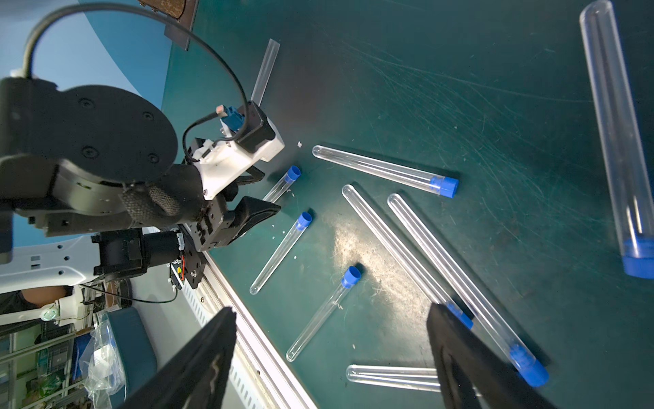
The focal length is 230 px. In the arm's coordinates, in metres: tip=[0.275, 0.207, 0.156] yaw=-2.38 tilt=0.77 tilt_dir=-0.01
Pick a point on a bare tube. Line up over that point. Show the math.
Bare tube: at (512, 345)
Where the gripper would land: (418, 256)
Offset right in the image ≈ 0.067 m
Offset up in the image ≈ -0.053 m
Image right, in the arm's axes = (cos(yaw), sin(yaw)) = (cos(-2.38), sin(-2.38)) = (-0.724, -0.690)
Image up, in the arm's axes = (-sin(yaw), cos(yaw)) = (0.690, -0.724)
Move = offset right · image right + offset up · image up = 0.067 · (-0.724, -0.690) + (-0.053) · (0.690, -0.724) = (-0.085, -0.008) m
New position = tip + move = (0.275, 0.207) + (-0.085, -0.008) = (0.190, 0.199) m
Distance to move = √((-0.085)² + (-0.008)²) = 0.085 m
Lined up before the move (within 0.02 m)? 0.085 ≥ 0.02, so no
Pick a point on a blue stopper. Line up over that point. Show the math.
Blue stopper: at (532, 371)
Where the gripper would land: (418, 256)
Offset right in the image ≈ 0.077 m
Offset up in the image ≈ -0.063 m
Image right, in the arm's axes = (cos(yaw), sin(yaw)) = (cos(-2.38), sin(-2.38)) = (-0.724, -0.690)
Image up, in the arm's axes = (-sin(yaw), cos(yaw)) = (0.690, -0.724)
Move = offset right · image right + offset up · image up = 0.077 · (-0.724, -0.690) + (-0.063) · (0.690, -0.724) = (-0.099, -0.008) m
New position = tip + move = (0.275, 0.207) + (-0.099, -0.008) = (0.176, 0.199) m
Distance to move = √((-0.099)² + (-0.008)²) = 0.099 m
Lined up before the move (within 0.02 m)? 0.099 ≥ 0.02, so no
